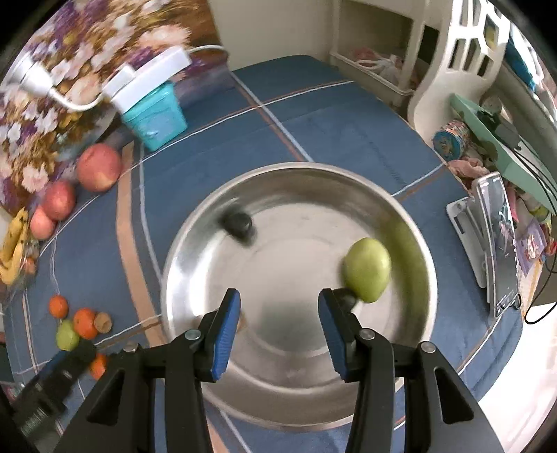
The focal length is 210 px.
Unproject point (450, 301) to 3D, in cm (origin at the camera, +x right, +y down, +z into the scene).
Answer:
(18.5, 6.6, 16.7)

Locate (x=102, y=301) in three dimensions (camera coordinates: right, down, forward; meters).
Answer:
(-0.220, 0.078, 0.195)

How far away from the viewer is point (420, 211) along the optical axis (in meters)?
0.20

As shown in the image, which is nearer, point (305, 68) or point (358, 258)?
point (358, 258)

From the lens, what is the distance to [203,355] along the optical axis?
67 millimetres

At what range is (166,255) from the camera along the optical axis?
0.21 metres

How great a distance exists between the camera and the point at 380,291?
6.16 inches

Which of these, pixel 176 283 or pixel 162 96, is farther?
pixel 162 96

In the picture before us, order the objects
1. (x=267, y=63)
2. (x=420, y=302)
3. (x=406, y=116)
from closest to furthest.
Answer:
(x=420, y=302) → (x=406, y=116) → (x=267, y=63)

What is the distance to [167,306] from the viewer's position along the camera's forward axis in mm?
160

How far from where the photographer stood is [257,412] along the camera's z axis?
0.13 meters

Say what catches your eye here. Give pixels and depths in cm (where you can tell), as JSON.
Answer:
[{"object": "dark fruit", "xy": [238, 223], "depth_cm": 19.6}, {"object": "green fruit", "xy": [367, 274], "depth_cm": 15.8}, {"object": "steel bowl", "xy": [285, 369], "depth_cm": 16.4}, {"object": "stand", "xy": [468, 241]}]

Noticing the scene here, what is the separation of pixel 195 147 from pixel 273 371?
0.28 meters

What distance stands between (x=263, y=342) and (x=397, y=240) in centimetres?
15.4

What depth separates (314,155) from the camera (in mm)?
239

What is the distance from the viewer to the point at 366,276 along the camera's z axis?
0.16 m

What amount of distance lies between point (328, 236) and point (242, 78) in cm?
34.8

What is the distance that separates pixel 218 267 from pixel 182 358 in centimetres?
14.2
